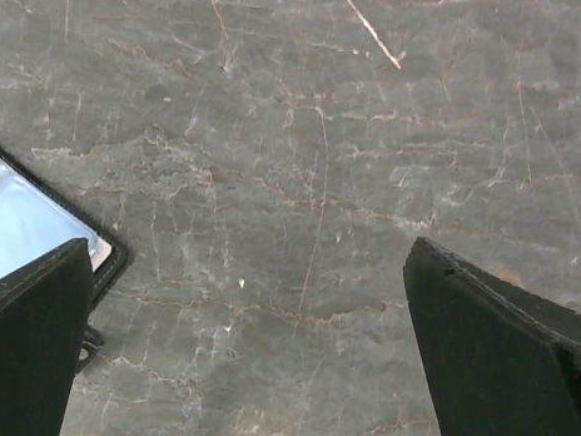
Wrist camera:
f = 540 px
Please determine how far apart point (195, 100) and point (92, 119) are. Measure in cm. 6
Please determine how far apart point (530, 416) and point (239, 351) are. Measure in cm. 20
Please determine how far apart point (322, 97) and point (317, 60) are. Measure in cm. 2
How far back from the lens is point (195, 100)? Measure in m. 0.30
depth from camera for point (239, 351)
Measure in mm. 276
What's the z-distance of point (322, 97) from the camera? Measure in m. 0.31
